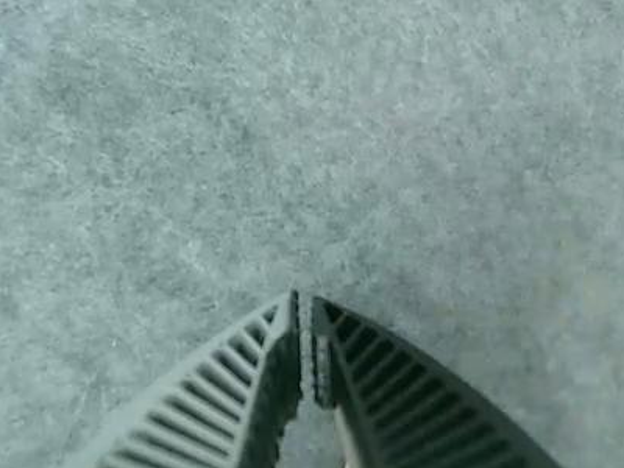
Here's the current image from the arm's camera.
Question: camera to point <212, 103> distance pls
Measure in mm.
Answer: 174 millimeters

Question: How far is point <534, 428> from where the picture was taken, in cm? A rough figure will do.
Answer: 19 centimeters

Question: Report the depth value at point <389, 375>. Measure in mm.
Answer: 110 millimeters

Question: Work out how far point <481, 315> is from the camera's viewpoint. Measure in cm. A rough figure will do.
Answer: 19 centimeters

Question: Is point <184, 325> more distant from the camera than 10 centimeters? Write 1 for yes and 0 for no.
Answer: 1

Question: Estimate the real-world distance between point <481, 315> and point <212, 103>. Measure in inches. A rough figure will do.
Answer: 4 inches

